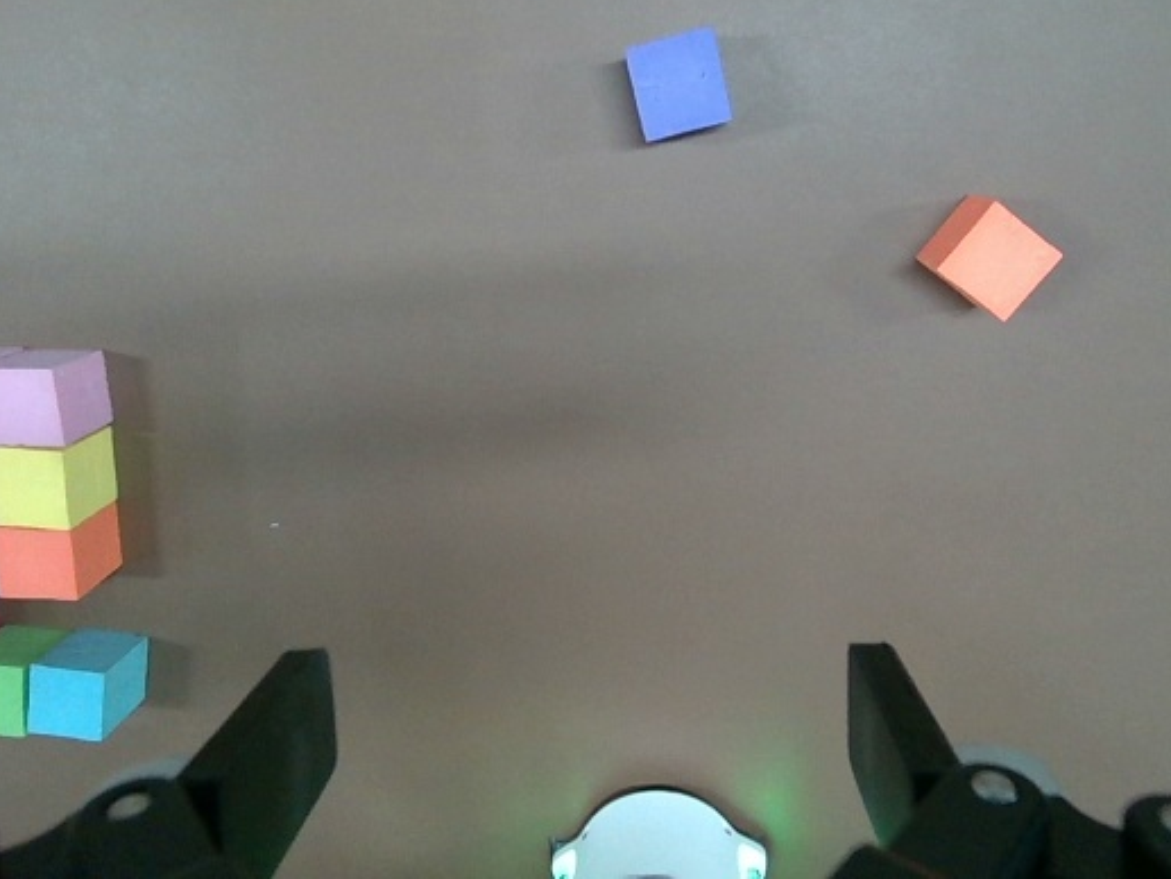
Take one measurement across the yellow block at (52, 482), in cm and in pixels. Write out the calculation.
True size ≈ 6.3 cm
Edge pixels: (48, 448), (59, 529)
Size in the image = sqrt((59 - 48)^2 + (529 - 448)^2) = 82 px
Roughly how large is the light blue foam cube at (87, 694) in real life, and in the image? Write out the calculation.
True size ≈ 8.4 cm
Edge pixels: (85, 739), (91, 631)
Size in the image = sqrt((91 - 85)^2 + (739 - 631)^2) = 108 px
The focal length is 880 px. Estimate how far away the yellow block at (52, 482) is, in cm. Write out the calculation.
Depth = focal length * true size / size in the image = 880 * 6.3 / 82 = 67.6 cm
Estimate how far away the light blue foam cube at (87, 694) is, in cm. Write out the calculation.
Depth = focal length * true size / size in the image = 880 * 8.4 / 108 = 68.4 cm
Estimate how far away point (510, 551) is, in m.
0.709
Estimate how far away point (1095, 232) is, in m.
0.636
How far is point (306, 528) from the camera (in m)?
0.712
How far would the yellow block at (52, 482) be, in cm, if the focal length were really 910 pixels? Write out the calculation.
Depth = focal length * true size / size in the image = 910 * 6.3 / 82 = 69.9 cm
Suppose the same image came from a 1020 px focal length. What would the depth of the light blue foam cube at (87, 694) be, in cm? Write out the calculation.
Depth = focal length * true size / size in the image = 1020 * 8.4 / 108 = 79.3 cm
